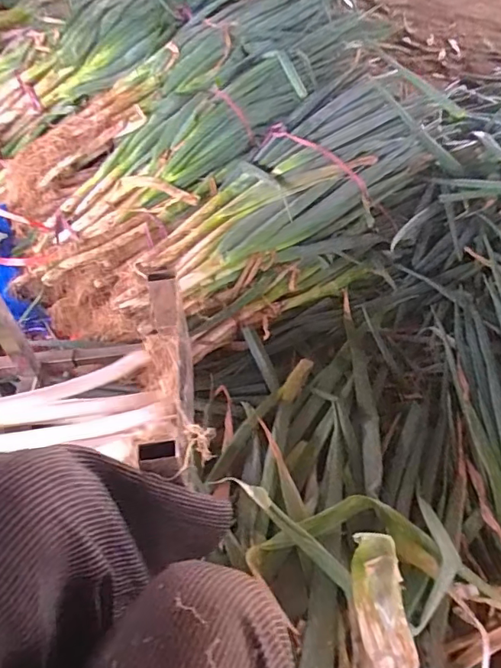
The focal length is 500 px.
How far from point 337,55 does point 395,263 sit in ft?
1.81

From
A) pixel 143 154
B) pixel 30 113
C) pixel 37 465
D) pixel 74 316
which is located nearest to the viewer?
pixel 37 465

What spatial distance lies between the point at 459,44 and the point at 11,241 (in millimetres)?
2177

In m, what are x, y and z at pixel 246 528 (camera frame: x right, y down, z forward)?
(-0.006, 0.277, 0.718)

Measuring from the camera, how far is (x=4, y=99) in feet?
4.19

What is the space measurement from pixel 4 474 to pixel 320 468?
0.57 meters

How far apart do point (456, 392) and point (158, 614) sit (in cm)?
70.7

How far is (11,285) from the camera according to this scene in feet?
3.61

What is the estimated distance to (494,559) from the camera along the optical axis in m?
0.72

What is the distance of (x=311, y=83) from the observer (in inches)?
47.20

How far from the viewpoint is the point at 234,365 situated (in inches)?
39.54

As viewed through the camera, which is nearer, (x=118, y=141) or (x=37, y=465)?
(x=37, y=465)

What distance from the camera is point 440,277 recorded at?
1.11 meters

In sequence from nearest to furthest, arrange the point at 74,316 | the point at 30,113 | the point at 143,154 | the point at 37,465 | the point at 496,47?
the point at 37,465 < the point at 74,316 < the point at 143,154 < the point at 30,113 < the point at 496,47

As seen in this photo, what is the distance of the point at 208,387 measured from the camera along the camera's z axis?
0.98 m

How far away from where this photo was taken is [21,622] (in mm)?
335

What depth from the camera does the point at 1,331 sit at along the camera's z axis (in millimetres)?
793

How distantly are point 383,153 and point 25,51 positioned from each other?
994 mm

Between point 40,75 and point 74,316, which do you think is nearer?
point 74,316

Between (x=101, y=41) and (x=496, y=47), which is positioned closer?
(x=101, y=41)

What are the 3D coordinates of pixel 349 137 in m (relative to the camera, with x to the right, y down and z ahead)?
(0.215, -0.428, 1.098)

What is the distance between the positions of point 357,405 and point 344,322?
0.23 meters

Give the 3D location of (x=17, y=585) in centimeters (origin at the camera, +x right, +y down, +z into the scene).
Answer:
(-15.6, 16.8, 33.7)
